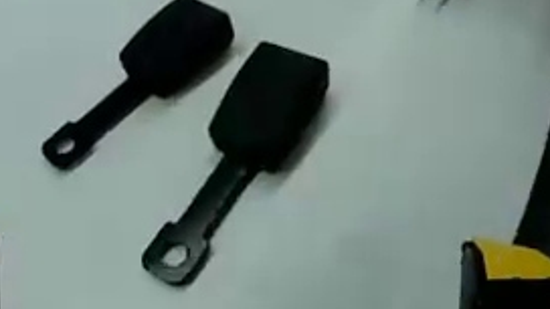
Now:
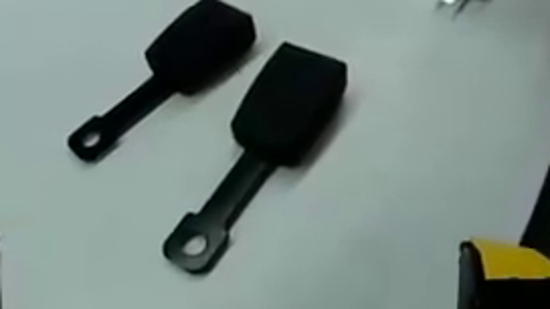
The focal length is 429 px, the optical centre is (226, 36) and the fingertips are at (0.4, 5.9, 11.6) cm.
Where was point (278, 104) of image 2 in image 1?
[257, 105]
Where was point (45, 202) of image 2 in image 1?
[25, 208]
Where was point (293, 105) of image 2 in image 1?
[273, 106]
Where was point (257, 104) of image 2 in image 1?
[236, 106]
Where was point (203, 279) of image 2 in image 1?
[184, 291]
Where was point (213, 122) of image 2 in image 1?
[190, 126]
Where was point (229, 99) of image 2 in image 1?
[206, 102]
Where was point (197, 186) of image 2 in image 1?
[175, 194]
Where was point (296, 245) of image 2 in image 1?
[279, 253]
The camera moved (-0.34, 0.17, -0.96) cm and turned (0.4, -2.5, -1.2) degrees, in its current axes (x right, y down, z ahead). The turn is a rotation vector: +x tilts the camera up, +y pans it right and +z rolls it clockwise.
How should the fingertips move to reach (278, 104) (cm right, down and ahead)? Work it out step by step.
Match in image 1: (257, 105)
Lens distortion: small
Corrected for the turn = (257, 105) rotated by (-0.4, 2.5, 1.2) degrees = (274, 109)
Shift in y = 109 - 104 = 5 px, too small to triangulate
Depth by eye ≈ 24.7 cm
Right of the camera = (x - centre x) * depth / focal length = (278 - 226) * 24.7 / 429 = 3.0 cm
Down from the camera = (y - centre y) * depth / focal length = (104 - 36) * 24.7 / 429 = 3.9 cm
From the fingertips = (right, down, depth) - fingertips = (3.0, 3.9, 24.7) - (0.4, 5.9, 11.6) = (2.6, -2.0, 13.1) cm
Between the fingers? no
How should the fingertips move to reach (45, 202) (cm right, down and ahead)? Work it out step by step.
Match in image 1: (25, 208)
Lens distortion: too large to triangulate
Depth by eye ≈ 23.6 cm
Right of the camera ≈ -11.3 cm
Down from the camera ≈ 10.4 cm
From the fingertips = (right, down, depth) - fingertips = (-11.3, 10.4, 23.6) - (0.4, 5.9, 11.6) = (-11.7, 4.5, 12.0) cm
Between the fingers? no
